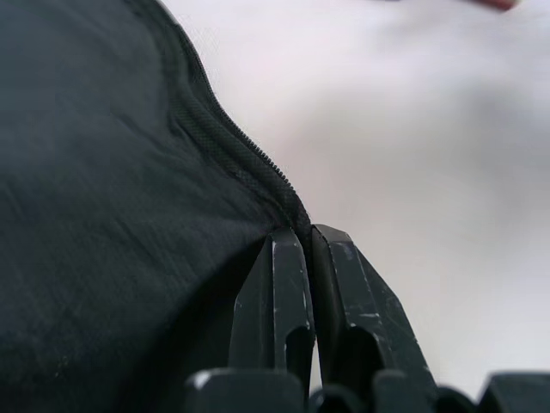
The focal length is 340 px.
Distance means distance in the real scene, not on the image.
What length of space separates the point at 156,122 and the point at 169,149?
0.057 feet

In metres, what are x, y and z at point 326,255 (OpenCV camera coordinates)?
(0.012, 0.011, 0.075)

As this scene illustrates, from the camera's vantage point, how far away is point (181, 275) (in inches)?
3.52

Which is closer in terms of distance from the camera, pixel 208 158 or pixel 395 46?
pixel 208 158

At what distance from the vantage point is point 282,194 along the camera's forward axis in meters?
0.108

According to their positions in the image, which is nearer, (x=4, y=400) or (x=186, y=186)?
(x=4, y=400)

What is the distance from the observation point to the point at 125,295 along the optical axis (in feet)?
0.274

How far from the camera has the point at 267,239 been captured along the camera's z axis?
0.271ft

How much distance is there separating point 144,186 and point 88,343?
4.8 centimetres

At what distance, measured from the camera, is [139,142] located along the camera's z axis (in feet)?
0.394

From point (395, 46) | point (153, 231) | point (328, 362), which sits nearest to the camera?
point (328, 362)

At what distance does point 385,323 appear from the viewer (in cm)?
6.2

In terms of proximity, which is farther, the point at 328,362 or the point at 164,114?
the point at 164,114

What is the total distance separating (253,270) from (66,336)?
0.047m

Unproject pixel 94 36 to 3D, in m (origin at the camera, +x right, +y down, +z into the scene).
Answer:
(-0.090, -0.086, 0.166)

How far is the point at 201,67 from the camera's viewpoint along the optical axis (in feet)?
0.520

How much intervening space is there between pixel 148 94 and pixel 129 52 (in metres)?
0.038

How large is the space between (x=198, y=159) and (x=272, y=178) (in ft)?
0.090

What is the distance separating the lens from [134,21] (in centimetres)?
17.6

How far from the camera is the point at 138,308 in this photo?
0.271 ft

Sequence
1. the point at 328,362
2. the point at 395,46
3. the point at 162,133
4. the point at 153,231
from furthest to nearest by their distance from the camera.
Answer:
the point at 395,46 → the point at 162,133 → the point at 153,231 → the point at 328,362

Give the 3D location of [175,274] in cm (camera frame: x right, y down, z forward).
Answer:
(-2.6, 1.7, 8.9)

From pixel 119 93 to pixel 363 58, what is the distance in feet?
0.490
